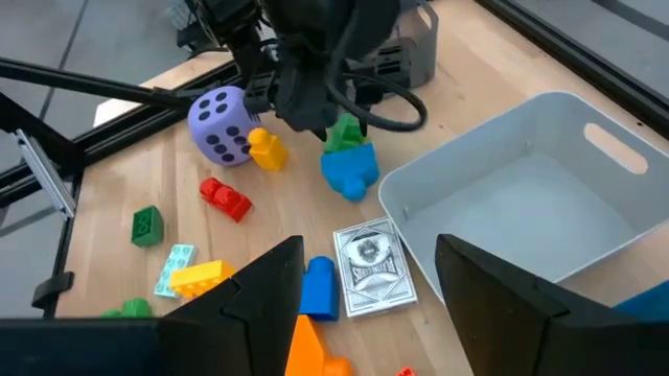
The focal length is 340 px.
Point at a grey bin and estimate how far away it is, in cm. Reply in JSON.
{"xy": [518, 188], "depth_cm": 34.0}
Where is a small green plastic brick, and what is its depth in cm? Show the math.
Pixel: (147, 218)
Opposite edges: (147, 208), (147, 247)
Size in pixels = 247 - 208 = 39 px
Physical size ≈ 5.2 cm
Distance = focal length * physical size / size in pixels = 340 * 5.2 / 39 = 45.3 cm
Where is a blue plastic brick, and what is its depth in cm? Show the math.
Pixel: (349, 167)
Opposite edges: (327, 181), (378, 168)
Size in pixels = sqrt((378 - 327)^2 + (181 - 168)^2) = 53 px
Physical size ≈ 5.8 cm
Distance = focal length * physical size / size in pixels = 340 * 5.8 / 53 = 37.2 cm
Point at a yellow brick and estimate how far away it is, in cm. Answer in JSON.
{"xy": [193, 280], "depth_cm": 36.2}
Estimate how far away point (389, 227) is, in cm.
34.3
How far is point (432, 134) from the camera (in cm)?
41.4
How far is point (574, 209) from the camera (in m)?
0.314
